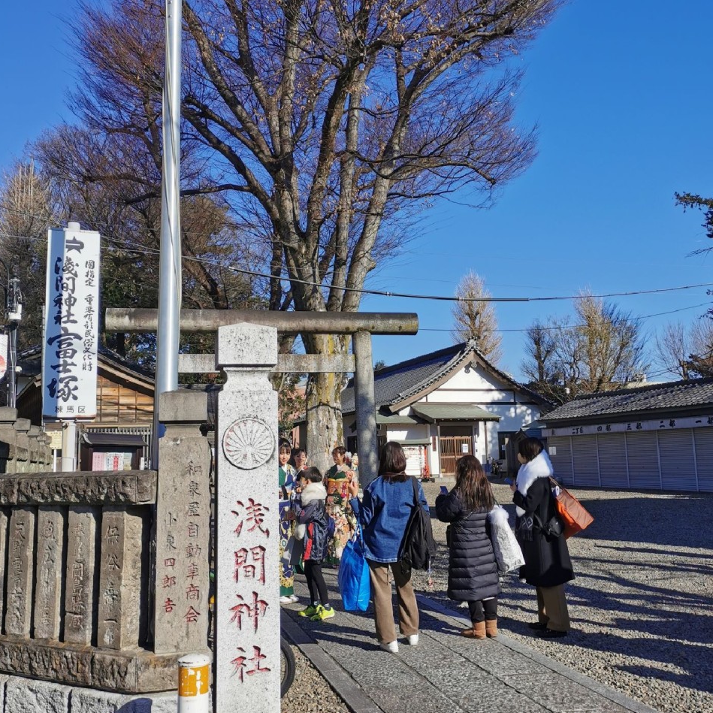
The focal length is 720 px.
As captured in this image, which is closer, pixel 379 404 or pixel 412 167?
pixel 412 167

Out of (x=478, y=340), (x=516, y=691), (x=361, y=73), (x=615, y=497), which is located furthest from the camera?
(x=478, y=340)

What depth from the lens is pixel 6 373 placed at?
66.9ft

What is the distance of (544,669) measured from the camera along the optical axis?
554cm

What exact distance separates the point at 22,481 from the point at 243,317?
5547mm

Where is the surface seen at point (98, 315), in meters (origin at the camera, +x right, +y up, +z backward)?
(-3.89, 0.61, -10.90)

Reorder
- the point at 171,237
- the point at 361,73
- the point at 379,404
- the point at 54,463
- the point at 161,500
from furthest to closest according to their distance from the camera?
the point at 379,404 → the point at 54,463 → the point at 361,73 → the point at 171,237 → the point at 161,500

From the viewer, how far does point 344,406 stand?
4142cm

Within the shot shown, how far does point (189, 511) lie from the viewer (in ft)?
13.9

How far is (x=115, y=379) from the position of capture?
72.4 ft

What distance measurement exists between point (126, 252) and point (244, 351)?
20.0 meters

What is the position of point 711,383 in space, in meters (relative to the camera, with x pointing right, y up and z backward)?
(12.45, -0.95, -25.25)

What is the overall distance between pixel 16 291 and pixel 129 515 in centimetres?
1631

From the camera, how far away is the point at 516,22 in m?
13.1

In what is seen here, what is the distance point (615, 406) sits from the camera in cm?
2807

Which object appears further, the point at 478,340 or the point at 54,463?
the point at 478,340

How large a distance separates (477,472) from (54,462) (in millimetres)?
14120

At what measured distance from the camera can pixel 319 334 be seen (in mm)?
11598

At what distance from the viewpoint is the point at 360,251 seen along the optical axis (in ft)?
47.1

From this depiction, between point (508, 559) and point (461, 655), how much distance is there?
951 mm

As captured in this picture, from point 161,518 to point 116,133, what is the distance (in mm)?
13877

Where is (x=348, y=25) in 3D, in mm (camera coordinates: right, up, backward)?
(-139, 5568, -12114)

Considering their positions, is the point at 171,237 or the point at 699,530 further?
the point at 699,530
